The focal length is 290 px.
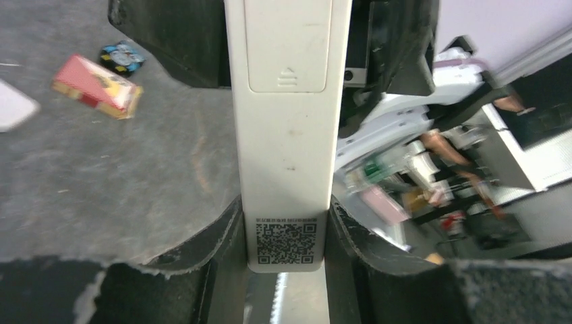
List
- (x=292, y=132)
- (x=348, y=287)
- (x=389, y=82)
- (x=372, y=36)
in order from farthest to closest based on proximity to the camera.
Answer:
(x=372, y=36) > (x=389, y=82) > (x=292, y=132) > (x=348, y=287)

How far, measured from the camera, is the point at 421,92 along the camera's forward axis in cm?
14.1

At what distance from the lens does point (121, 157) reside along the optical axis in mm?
419

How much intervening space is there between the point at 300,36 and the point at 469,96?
0.398 meters

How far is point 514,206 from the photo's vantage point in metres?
3.678

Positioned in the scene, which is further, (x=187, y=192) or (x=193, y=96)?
(x=193, y=96)

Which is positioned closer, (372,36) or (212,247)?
(212,247)

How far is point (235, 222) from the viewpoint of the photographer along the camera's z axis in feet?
0.349

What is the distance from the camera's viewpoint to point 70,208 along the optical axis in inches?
13.49

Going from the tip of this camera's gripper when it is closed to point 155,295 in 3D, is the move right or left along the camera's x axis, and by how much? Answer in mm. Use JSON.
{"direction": "left", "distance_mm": 18}

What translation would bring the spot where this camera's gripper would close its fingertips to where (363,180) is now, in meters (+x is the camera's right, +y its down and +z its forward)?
(0.217, 0.034, 0.709)

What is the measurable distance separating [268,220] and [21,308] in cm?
9.3

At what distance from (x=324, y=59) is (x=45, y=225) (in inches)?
14.74

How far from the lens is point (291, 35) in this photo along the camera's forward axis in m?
0.087

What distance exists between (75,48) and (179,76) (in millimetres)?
438

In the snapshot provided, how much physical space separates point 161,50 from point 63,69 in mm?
402

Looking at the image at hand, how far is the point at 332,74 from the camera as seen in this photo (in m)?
0.093

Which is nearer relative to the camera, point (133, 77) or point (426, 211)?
point (133, 77)

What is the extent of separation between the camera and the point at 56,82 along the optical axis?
39.2 centimetres

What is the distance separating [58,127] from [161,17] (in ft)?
1.219

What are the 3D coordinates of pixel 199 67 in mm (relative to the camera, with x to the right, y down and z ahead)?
(-44, -46, 141)

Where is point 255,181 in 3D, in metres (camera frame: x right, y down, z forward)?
(-0.013, 0.007, 0.113)

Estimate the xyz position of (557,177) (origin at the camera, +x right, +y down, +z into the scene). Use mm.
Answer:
(3156, 170, 3414)

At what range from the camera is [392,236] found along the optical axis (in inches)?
37.17

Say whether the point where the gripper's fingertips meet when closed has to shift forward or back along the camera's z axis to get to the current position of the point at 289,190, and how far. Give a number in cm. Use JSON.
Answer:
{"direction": "back", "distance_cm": 3.4}

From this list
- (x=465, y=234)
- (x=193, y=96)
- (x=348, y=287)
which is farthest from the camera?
(x=465, y=234)

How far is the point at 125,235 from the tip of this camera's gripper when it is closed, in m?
0.314
